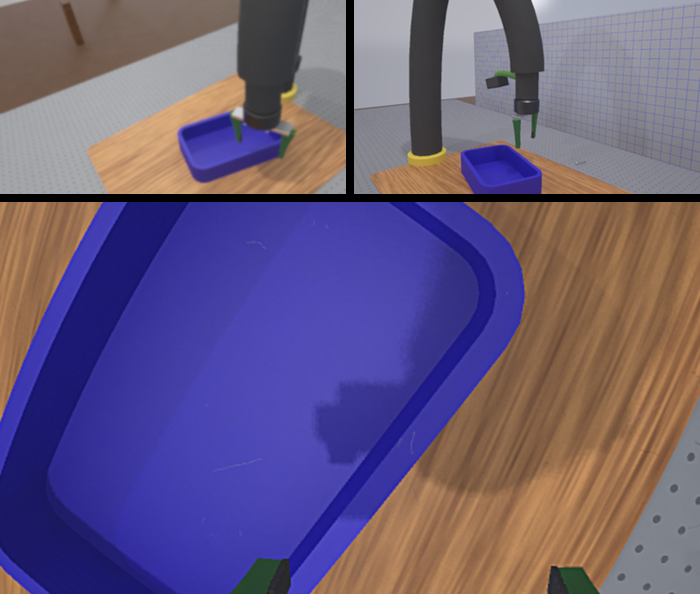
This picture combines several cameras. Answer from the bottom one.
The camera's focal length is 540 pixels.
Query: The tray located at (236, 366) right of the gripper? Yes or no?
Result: No.
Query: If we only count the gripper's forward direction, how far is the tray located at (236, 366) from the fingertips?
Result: About 6.2cm, forward only.
